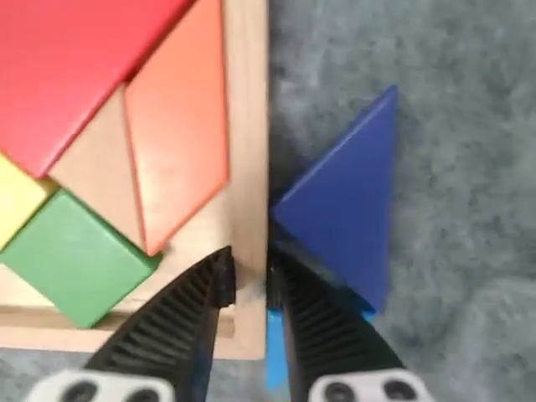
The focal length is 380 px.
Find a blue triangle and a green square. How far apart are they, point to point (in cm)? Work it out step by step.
Blue triangle: pixel (333, 209), depth: about 11.7 cm
Green square: pixel (68, 253), depth: about 12.5 cm
Difference in the image plane: about 8.6 cm
Depth difference = 12.5 - 11.7 = 0.8 cm
Total distance = sqrt(difference in the image plane^2 + depth difference^2) = sqrt(8.6^2 + 0.8^2) = 8.6 cm
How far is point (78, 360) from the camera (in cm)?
14.7
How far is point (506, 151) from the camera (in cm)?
10.9
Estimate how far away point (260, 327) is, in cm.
13.2
